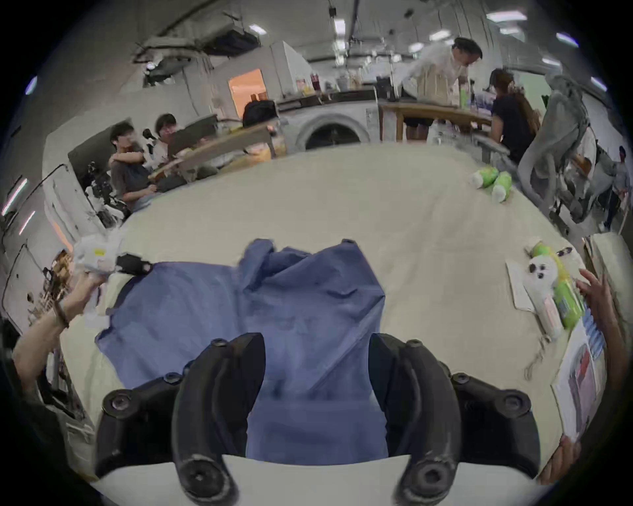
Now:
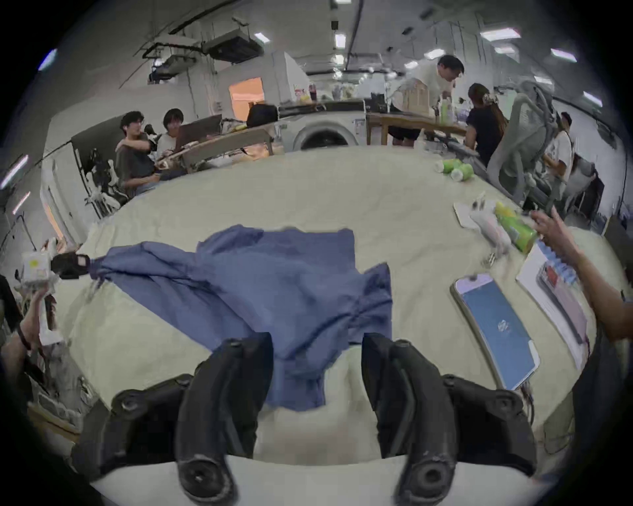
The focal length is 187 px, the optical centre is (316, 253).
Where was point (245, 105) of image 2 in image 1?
[245, 100]
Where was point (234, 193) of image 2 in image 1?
[216, 243]
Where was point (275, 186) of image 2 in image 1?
[265, 232]
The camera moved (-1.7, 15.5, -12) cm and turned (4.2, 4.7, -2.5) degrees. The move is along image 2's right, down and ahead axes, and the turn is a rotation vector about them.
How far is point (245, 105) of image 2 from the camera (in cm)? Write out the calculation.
Match in image 1: (245, 100)
Lens distortion: too large to triangulate
Depth ≈ 453.6 cm
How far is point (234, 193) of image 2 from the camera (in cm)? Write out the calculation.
Match in image 1: (216, 243)
Lens distortion: too large to triangulate
Depth ≈ 46.1 cm
